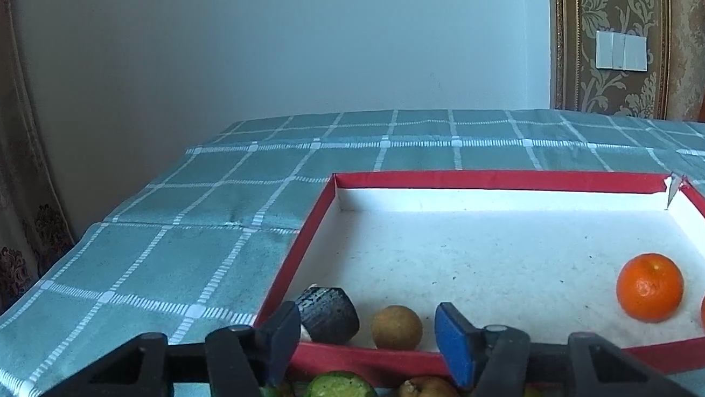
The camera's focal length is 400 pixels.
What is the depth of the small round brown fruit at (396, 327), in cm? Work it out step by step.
True size: about 2.5 cm
Edge pixels: (370, 327), (421, 327)
Apparent size = 421 - 370 = 51 px
Depth = focal length * true size / apparent size = 400 * 2.5 / 51 = 19.6 cm
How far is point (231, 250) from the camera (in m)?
0.309
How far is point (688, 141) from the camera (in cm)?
47.2
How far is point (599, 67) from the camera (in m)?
0.775
